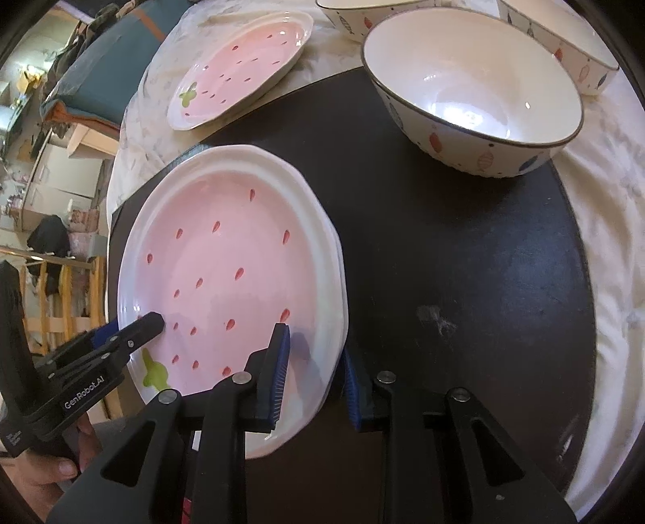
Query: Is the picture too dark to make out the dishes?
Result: No, it is bright and clear enough.
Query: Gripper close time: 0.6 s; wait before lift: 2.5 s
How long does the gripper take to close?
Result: The gripper takes 0.6 s to close.
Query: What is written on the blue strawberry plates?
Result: The strawberry plates are pink, with no writing visible.
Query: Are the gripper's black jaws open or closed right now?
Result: The gripper is open, with a wide gap between its jaws.
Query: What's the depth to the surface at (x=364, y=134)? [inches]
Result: 5.6 inches
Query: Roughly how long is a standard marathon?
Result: About 42 kilometres
